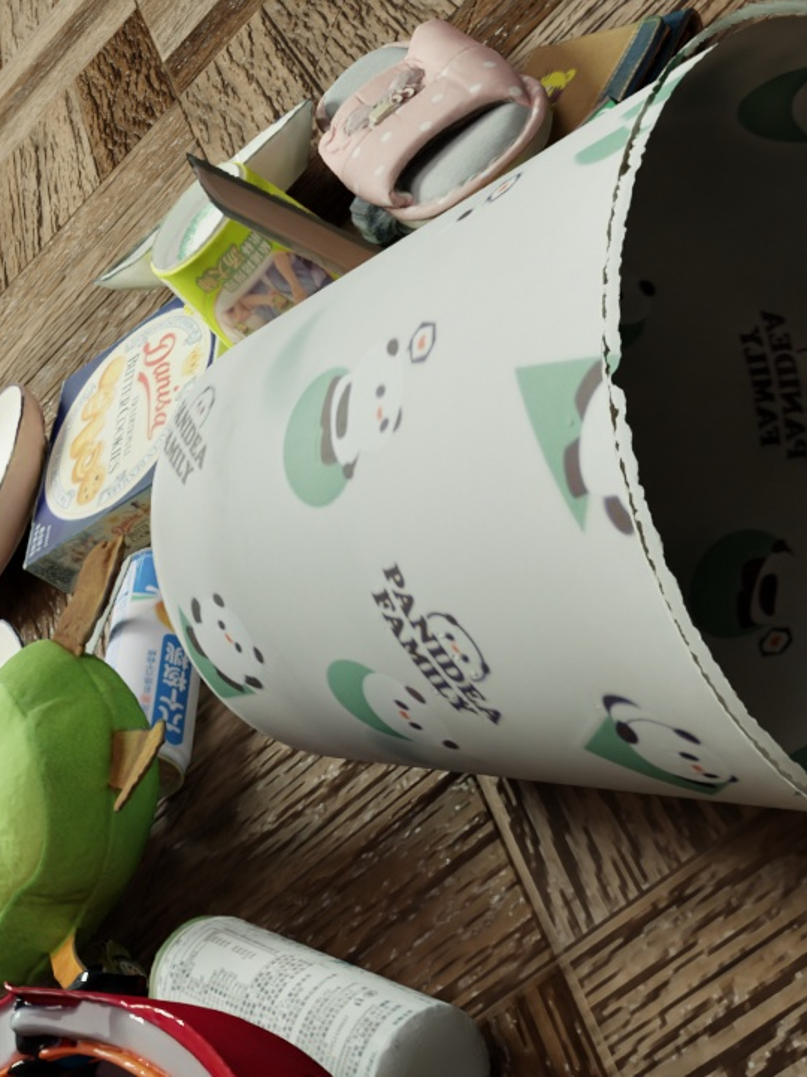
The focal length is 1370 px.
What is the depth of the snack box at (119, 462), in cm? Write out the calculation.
Edges: (173, 299), (67, 591)
True span ≈ 20.9 cm
Apparent span = √((173 − 67)² + (591 − 299)²) = 311 px
Distance = focal length × true span ÷ apparent span = 1370 × 20.9 ÷ 311 = 92.1 cm
